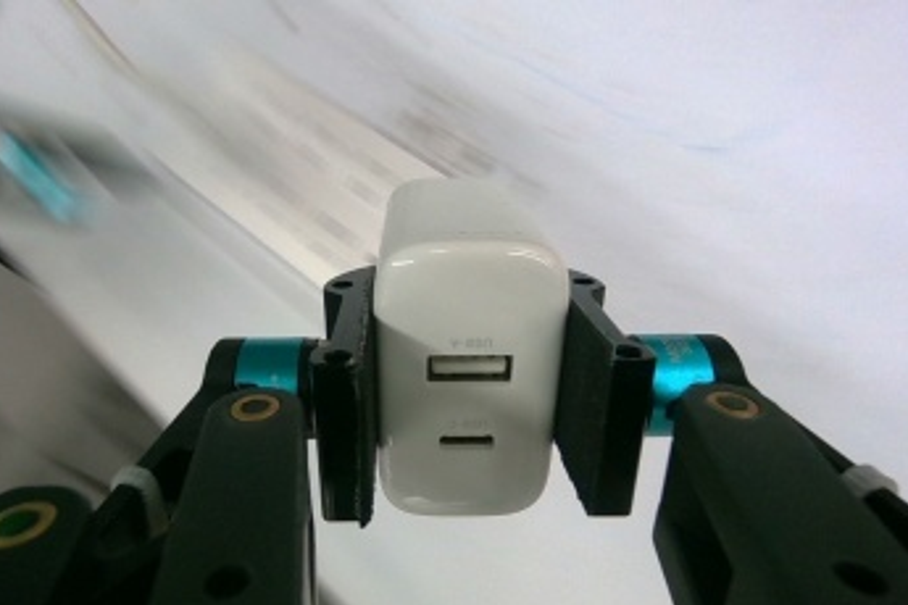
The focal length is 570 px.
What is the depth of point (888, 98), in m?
0.27
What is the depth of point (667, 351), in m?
0.09
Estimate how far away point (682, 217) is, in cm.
29.0
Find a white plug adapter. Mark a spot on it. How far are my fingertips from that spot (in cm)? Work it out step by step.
Where the fingertips would meet: pixel (446, 348), depth: about 11.2 cm
White plug adapter: pixel (469, 301), depth: about 9.4 cm
Forward = object depth - fingertip depth = 9.4 - 11.2 = -1.8 cm
Right of the fingertips: about 0.2 cm
Down from the fingertips: about -0.9 cm
Straight-line distance = sqrt(forward^2 + right^2 + down^2) = sqrt((-1.8)^2 + 0.2^2 + (-0.9)^2) = 2.0 cm
